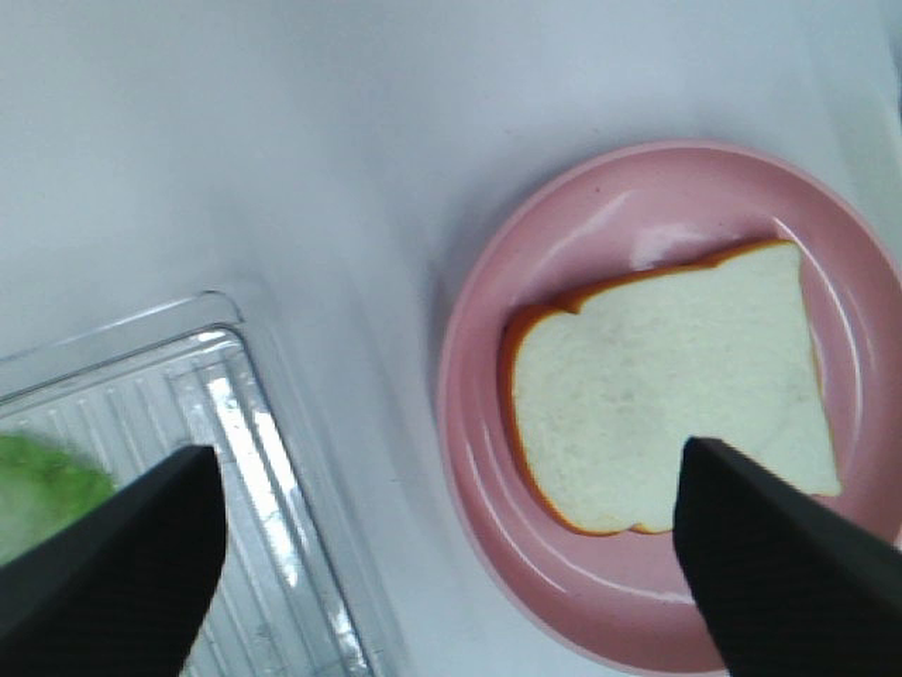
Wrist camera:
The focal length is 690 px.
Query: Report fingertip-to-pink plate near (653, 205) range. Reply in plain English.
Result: My estimate: 20.7 centimeters.
